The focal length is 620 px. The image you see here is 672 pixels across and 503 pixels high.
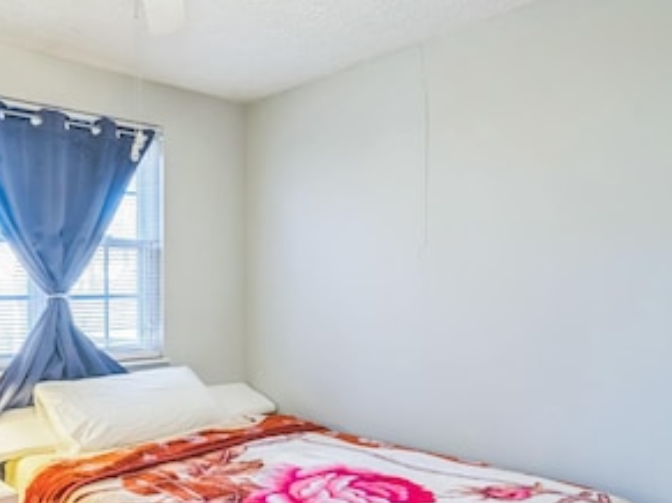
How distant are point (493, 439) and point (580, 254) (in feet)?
2.64

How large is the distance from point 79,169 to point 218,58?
0.83 metres

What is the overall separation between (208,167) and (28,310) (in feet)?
4.27

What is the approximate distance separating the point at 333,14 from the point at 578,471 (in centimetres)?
198

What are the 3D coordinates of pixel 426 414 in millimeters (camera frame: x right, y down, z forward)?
(377, 736, 2867)

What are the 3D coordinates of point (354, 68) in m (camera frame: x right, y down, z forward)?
(0.05, -0.88, 3.21)

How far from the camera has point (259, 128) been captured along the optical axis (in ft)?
11.9

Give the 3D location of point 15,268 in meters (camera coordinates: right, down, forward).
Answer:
(-1.47, 0.07, 2.63)

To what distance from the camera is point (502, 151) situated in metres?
2.73

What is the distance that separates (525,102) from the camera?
2.70 m

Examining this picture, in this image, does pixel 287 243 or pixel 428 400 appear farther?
pixel 287 243

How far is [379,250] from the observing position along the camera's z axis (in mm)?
3066

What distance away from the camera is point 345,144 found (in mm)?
3227

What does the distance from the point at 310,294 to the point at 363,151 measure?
0.78 metres

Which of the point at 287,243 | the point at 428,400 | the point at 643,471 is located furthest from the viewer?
the point at 287,243

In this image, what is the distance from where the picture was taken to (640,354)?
238cm

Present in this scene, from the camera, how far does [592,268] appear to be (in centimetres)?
250

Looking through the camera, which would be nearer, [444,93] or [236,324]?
[444,93]

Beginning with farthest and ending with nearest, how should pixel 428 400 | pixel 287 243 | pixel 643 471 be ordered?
pixel 287 243 > pixel 428 400 > pixel 643 471

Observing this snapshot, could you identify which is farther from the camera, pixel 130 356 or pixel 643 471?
pixel 130 356

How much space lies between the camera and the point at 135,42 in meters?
2.71

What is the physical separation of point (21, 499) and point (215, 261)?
174 cm

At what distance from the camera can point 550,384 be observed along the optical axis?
100 inches
